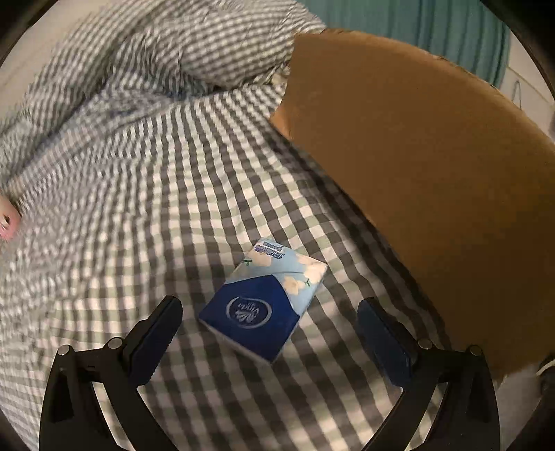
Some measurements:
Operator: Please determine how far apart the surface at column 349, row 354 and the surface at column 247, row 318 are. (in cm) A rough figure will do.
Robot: About 7 centimetres apart.
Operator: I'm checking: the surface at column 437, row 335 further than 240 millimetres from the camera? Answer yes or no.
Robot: No.
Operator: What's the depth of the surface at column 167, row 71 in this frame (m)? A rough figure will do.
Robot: About 0.28 metres from the camera.
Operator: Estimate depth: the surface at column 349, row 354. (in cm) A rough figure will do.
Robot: It's 11 centimetres away.
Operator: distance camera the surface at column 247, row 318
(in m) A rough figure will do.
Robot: Approximately 0.12 metres.
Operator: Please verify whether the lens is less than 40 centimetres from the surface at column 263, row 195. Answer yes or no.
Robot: Yes.
